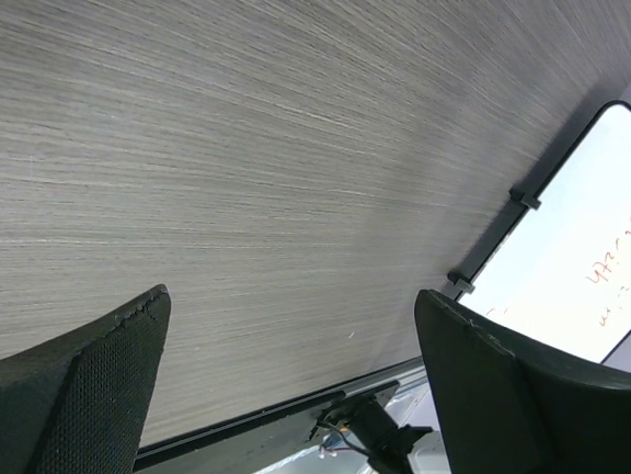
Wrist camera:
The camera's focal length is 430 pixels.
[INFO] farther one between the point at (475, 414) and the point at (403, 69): The point at (403, 69)
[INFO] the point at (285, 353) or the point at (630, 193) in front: The point at (285, 353)
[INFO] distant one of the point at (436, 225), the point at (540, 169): The point at (540, 169)
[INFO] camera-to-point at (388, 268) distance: 49.4 centimeters
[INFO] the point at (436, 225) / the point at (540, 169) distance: 22.5 centimeters
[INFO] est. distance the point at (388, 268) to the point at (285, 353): 15.0 centimeters
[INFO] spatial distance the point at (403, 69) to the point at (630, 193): 47.2 centimeters
